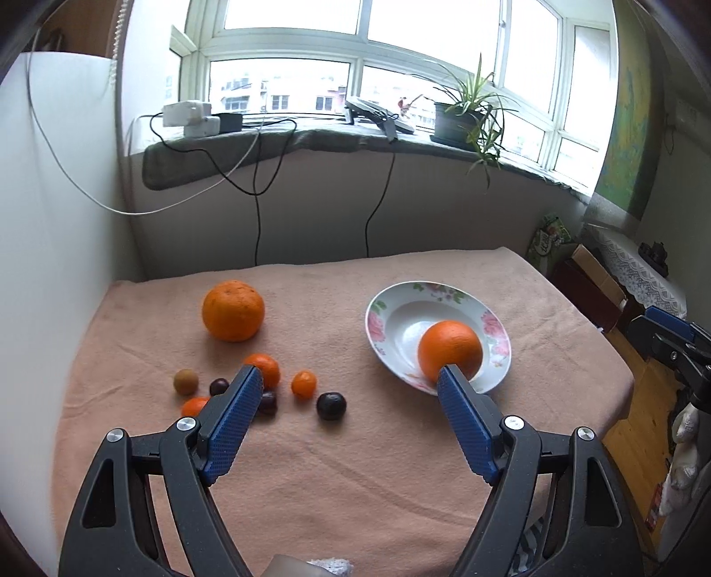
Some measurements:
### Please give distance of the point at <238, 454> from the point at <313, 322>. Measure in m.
0.178 m

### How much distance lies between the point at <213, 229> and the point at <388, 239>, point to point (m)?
0.375 m

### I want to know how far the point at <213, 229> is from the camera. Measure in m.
0.463 m

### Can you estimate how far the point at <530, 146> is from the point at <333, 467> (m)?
2.188 m

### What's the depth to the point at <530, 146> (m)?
1.442 m

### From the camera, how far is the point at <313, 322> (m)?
0.325 m

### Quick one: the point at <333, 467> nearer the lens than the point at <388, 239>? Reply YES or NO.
YES

